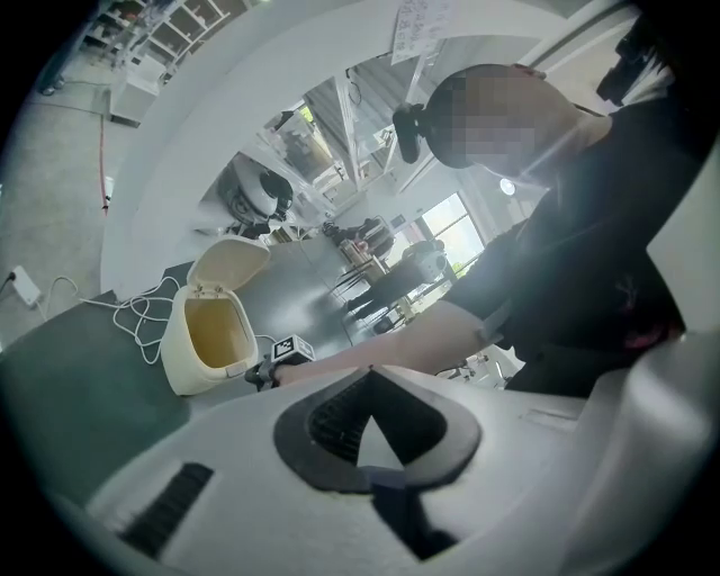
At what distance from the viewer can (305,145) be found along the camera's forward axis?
41.62 inches

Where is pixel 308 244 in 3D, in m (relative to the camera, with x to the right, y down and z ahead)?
(-0.960, -0.742, 2.865)

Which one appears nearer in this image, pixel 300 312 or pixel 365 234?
pixel 300 312

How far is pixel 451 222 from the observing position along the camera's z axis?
5477mm

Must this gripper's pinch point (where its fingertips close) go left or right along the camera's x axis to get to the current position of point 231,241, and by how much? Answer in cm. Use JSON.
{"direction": "left", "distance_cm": 32.4}

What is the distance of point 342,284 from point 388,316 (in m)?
1.15

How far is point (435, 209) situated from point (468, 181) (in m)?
1.57

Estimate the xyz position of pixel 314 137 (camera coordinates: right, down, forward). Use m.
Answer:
(-0.387, -1.182, 1.062)

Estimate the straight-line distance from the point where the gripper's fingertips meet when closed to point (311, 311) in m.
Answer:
1.66

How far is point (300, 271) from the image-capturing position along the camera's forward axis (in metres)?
2.02

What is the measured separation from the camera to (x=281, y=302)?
1370mm

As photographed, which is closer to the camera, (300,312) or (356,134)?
(356,134)

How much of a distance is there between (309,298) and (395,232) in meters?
4.76

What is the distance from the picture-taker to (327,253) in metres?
3.42

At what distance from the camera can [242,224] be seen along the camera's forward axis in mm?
904

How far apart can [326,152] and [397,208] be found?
494.2 centimetres

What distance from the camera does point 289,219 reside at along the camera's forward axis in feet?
5.24

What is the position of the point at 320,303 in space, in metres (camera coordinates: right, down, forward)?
(-0.498, 0.191, 1.914)

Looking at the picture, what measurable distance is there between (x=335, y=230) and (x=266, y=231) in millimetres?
3900

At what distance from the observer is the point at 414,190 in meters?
5.30

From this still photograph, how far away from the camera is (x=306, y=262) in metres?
2.31

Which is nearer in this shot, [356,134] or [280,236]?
[356,134]

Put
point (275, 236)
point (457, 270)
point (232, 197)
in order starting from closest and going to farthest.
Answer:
1. point (232, 197)
2. point (275, 236)
3. point (457, 270)

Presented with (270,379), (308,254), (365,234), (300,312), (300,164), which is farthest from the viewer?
(365,234)

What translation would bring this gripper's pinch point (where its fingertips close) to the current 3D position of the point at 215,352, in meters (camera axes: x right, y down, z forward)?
(-0.445, 0.142, 0.280)

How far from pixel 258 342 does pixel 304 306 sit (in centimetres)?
72.9

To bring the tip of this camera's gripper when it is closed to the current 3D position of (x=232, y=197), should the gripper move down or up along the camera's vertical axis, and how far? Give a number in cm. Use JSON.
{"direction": "up", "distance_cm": 58.7}
